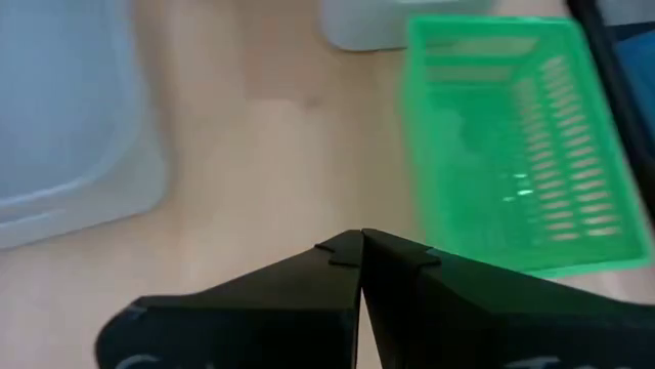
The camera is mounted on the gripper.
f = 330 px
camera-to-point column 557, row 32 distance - 22.5 cm.
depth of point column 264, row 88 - 24.3 cm.
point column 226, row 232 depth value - 21.0 cm.
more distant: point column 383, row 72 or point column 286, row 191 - Point column 383, row 72.
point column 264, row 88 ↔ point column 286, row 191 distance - 7.9 cm.
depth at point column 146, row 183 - 20.8 cm.
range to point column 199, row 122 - 22.6 cm.
